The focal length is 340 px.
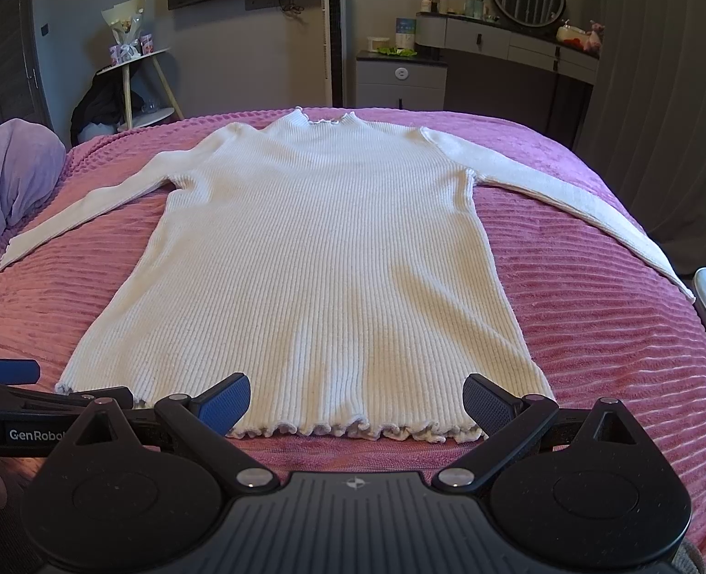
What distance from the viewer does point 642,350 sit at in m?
0.243

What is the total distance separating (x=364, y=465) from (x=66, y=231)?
54.4cm

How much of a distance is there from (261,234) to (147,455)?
12.71 inches

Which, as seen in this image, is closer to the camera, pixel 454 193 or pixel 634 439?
pixel 634 439

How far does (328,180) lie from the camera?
0.434 meters

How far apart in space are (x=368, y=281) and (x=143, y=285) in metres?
0.233

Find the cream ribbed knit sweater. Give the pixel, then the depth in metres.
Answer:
[315,262], 0.330 metres

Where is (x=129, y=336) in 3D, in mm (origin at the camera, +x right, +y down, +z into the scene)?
(-208, 44, 266)

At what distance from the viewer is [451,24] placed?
104.3 centimetres

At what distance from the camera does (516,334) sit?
0.860 ft

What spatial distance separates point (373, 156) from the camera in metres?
0.486

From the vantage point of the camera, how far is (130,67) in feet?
4.481

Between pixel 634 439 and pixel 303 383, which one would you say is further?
pixel 303 383

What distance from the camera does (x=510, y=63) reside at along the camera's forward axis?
1.342 meters

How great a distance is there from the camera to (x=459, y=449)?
0.207 metres

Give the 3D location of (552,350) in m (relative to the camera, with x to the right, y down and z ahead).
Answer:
(0.169, 0.053, 0.252)

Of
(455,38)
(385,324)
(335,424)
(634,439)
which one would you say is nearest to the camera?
(634,439)

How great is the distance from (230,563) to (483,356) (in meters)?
0.250

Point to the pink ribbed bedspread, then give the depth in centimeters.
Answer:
(604, 353), 24.5 centimeters
